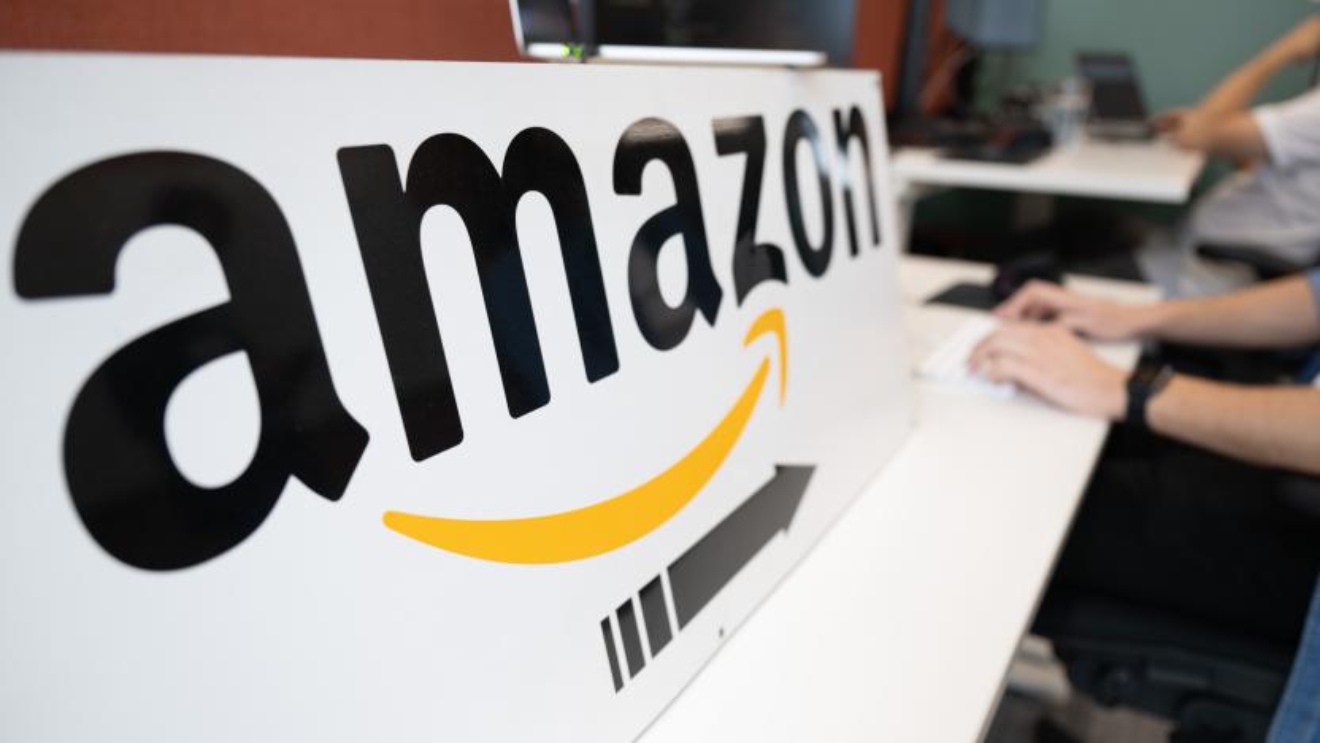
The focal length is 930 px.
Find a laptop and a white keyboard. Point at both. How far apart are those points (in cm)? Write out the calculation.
Laptop: pixel (1114, 97), depth ≈ 237.3 cm
White keyboard: pixel (957, 361), depth ≈ 99.0 cm
Gap across the image ≈ 108.7 cm
Depth gap = 237.3 - 99.0 = 138.3 cm
Total distance = √(gap across the image² + depth gap²) = √(108.7² + 138.3²) = 175.9 cm
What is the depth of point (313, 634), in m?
0.448
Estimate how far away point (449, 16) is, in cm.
88.9
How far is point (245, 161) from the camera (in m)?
0.430
